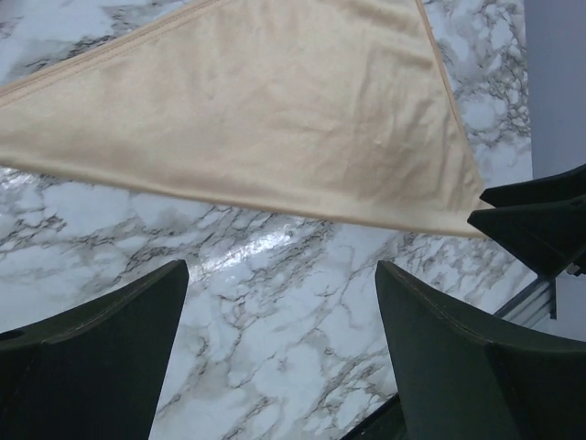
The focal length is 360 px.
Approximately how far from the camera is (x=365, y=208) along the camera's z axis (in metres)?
0.42

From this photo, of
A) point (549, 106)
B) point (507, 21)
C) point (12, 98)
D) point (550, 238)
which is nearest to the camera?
point (12, 98)

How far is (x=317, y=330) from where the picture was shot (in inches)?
15.84

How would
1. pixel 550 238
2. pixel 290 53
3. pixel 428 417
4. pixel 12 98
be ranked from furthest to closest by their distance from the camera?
pixel 290 53
pixel 550 238
pixel 12 98
pixel 428 417

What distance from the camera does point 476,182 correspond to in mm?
531

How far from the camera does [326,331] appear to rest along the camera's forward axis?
40.9 centimetres

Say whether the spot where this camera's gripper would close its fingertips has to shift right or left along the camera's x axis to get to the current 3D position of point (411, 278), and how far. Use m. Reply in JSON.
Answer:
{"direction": "right", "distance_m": 0.045}

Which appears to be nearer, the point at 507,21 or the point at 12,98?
the point at 12,98

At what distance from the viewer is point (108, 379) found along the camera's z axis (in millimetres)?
89

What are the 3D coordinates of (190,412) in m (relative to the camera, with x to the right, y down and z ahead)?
(-0.098, 0.176, 0.333)

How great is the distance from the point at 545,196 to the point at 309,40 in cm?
27.7

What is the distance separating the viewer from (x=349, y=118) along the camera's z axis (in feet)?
1.28

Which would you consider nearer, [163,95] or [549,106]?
[163,95]

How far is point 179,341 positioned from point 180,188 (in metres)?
0.14

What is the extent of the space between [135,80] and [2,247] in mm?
153

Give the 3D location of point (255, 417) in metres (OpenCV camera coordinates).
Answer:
(-0.042, 0.201, 0.372)

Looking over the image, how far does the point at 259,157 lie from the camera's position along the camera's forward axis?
0.34m

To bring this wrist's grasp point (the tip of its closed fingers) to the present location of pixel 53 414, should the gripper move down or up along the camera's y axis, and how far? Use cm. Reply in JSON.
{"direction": "down", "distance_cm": 1.9}

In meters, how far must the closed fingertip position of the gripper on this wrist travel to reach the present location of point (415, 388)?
0.07

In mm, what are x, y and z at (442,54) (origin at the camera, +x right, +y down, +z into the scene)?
(190, -220, 460)

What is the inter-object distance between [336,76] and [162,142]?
0.19 metres

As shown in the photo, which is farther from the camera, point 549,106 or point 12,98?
point 549,106

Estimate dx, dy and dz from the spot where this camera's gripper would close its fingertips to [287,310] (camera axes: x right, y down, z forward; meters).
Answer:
(-0.003, 0.071, 0.228)

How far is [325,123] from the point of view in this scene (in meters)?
0.38

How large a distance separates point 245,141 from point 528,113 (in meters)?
0.53

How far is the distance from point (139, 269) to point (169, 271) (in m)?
0.18

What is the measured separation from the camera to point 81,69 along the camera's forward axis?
0.839ft
